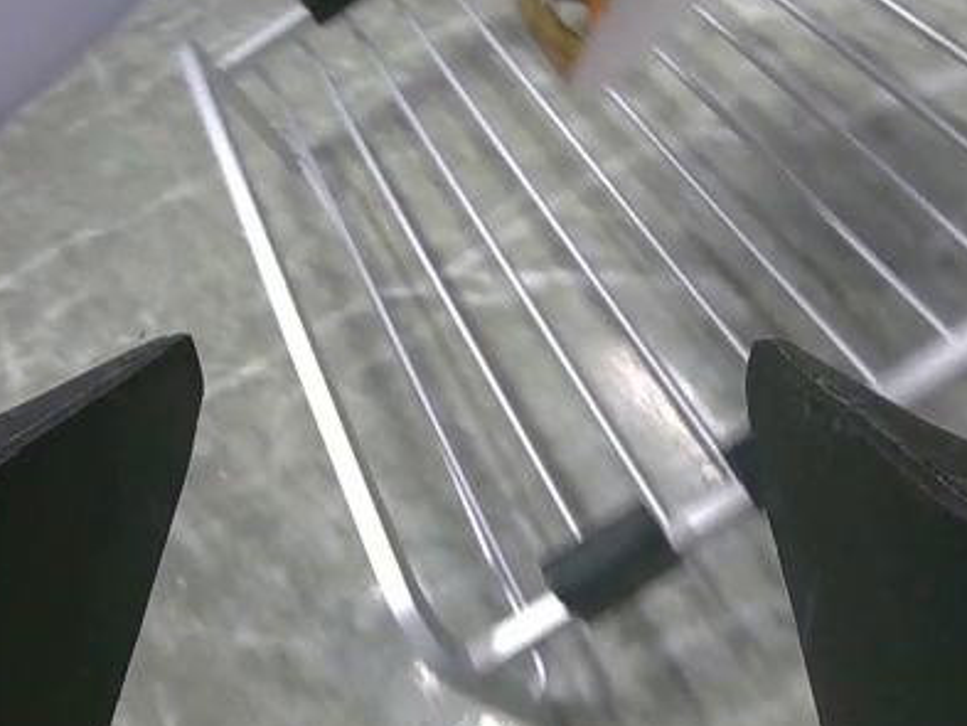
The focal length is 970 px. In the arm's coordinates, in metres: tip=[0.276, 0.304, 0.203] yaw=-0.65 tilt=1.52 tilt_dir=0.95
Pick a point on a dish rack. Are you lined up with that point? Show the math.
Dish rack: at (938, 111)
Spot straight below the gripper: (740, 650)
Offset right in the image ≈ 0.100 m
Offset up in the image ≈ 0.180 m
Image right, in the arm's axes = (cos(yaw), sin(yaw)) = (cos(-0.65), sin(-0.65)) = (0.796, -0.605)
Image up, in the arm's axes = (-sin(yaw), cos(yaw)) = (0.605, 0.796)
Move = offset right × image right + offset up × image up = 0.100 × (0.796, -0.605) + 0.180 × (0.605, 0.796) = (0.189, 0.083) m
Goal = tip + move = (0.276, 0.304) + (0.189, 0.083) = (0.465, 0.387) m
Length of the move = √(0.189² + 0.083²) = 0.206 m
Lined up (within 0.02 m)? 0.206 ≥ 0.02, so no
